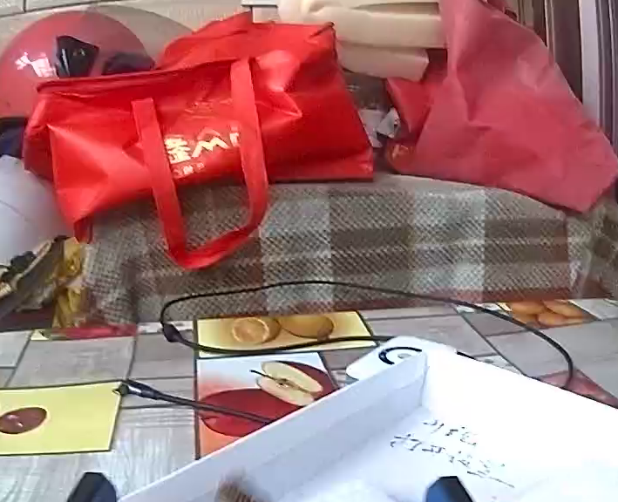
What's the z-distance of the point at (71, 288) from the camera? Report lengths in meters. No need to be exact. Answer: ~0.63 meters
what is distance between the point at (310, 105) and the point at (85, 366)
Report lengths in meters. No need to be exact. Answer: ~0.37 meters
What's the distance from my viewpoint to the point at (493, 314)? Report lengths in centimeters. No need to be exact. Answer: ~53 centimeters
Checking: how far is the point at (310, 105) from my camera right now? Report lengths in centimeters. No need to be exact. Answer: ~60 centimeters
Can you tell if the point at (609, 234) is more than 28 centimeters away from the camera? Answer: yep
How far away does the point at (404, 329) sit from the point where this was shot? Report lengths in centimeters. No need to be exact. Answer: ~49 centimeters
